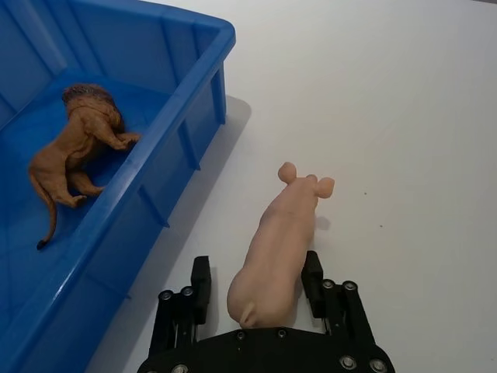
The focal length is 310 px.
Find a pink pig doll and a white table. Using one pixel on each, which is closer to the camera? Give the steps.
Pink pig doll: pixel (276, 242), depth ≈ 14.0 cm
White table: pixel (404, 116), depth ≈ 25.1 cm
Depths: 14.0 < 25.1
Closer to the camera: pink pig doll
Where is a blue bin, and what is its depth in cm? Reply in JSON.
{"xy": [195, 22], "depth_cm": 19.8}
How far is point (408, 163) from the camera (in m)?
0.23
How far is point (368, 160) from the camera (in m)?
0.23
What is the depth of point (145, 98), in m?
0.26
